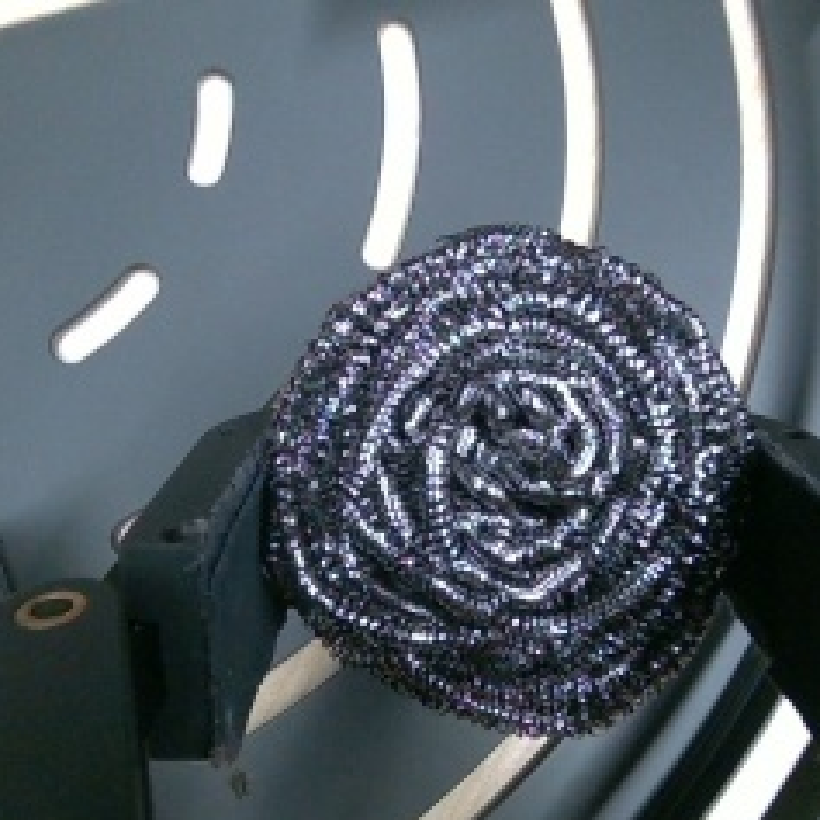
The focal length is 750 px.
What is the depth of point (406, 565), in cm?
8.1
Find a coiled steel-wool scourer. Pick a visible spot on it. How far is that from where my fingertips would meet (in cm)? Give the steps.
Where the fingertips would meet: at (500, 465), depth ≈ 11.4 cm
Coiled steel-wool scourer: at (513, 430), depth ≈ 8.2 cm
Ahead = object depth - fingertip depth = 8.2 - 11.4 = -3.2 cm
Right of the fingertips ≈ -0.1 cm
Down from the fingertips ≈ -0.6 cm
Total distance = √(ahead² + right² + down²) = √((-3.2)² + (-0.1)² + (-0.6)²) = 3.3 cm
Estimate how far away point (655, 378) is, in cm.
8.4
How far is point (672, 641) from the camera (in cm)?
8.4
